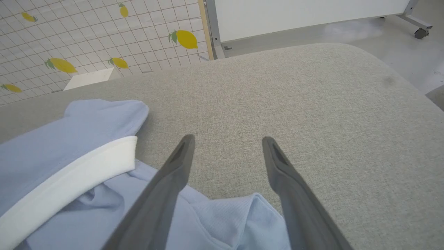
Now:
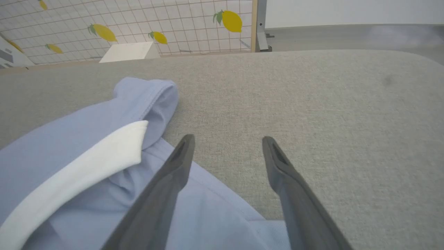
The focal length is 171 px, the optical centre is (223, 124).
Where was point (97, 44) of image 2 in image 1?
[57, 77]
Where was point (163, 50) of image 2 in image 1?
[125, 74]
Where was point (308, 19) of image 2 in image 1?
[257, 29]
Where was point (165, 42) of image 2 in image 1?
[126, 66]
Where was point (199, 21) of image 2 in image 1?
[155, 43]
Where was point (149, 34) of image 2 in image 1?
[108, 61]
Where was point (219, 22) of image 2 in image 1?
[175, 41]
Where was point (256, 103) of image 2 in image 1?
[194, 104]
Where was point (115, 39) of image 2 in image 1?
[75, 70]
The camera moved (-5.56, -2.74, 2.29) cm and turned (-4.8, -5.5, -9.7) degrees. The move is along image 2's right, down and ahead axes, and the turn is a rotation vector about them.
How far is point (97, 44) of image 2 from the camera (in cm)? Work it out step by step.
Same point in image 1: (57, 77)
Lens distortion: too large to triangulate
Estimated depth ≈ 81.4 cm
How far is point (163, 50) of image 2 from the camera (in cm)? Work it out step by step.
Same point in image 1: (125, 74)
Lens distortion: small
Without the rotation = (125, 74) rotated by (4.8, 5.5, 9.7) degrees = (154, 46)
Shift in x = 154 - 163 = -9 px, too small to triangulate
Estimated depth ≈ 82.7 cm
